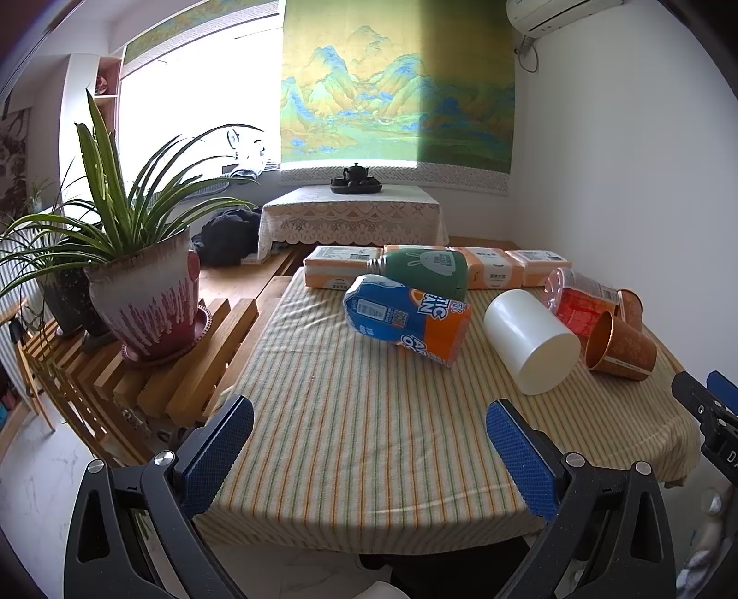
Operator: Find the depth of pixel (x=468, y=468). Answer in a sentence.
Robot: From where the picture was taken, pixel (x=468, y=468) is about 177 millimeters away.
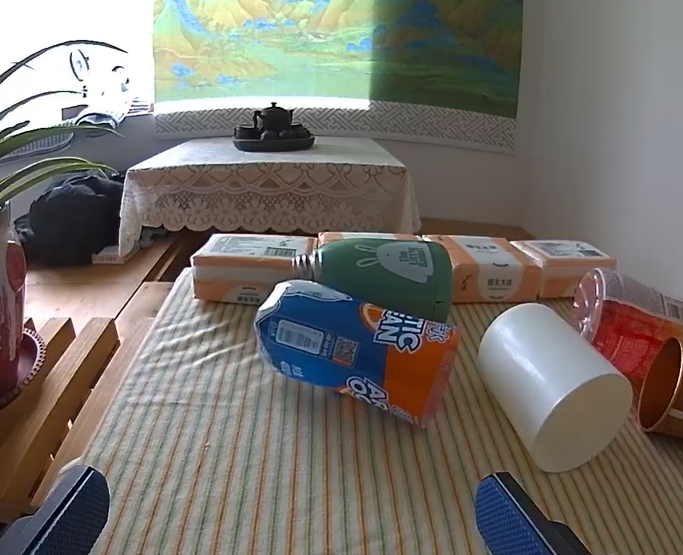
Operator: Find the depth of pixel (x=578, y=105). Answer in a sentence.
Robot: From where the picture was taken, pixel (x=578, y=105) is about 1377 millimeters away.
